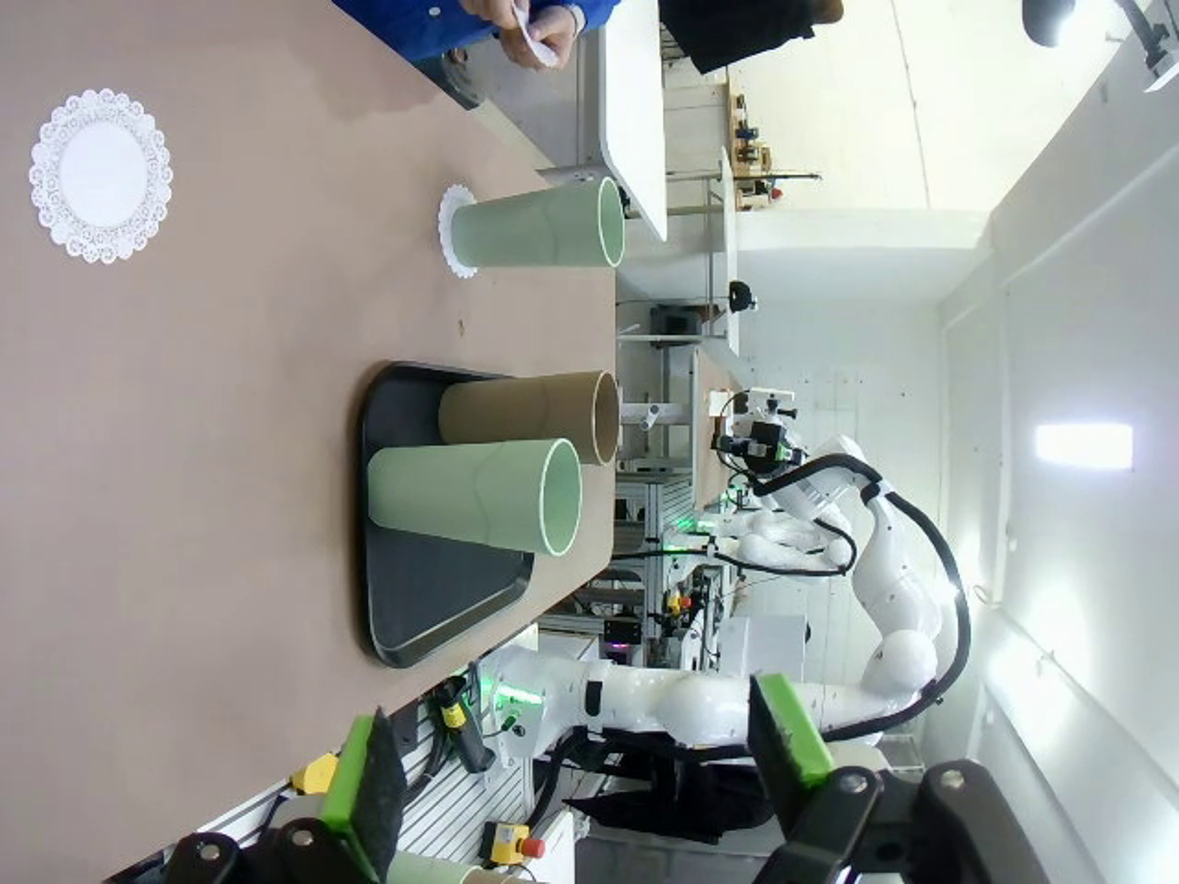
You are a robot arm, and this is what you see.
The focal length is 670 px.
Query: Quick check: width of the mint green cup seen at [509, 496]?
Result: 6.8 centimeters
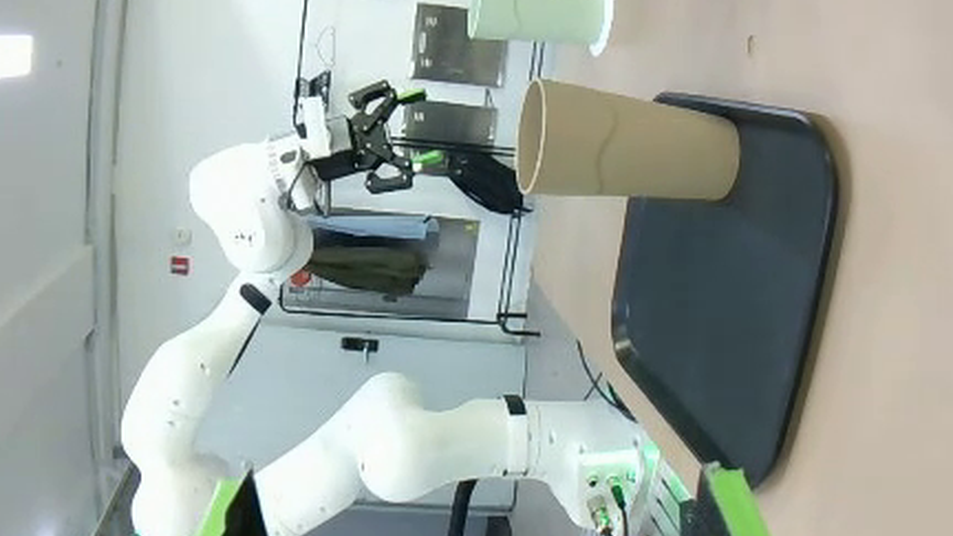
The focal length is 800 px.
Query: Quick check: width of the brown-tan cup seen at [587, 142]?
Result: 7.1 centimeters
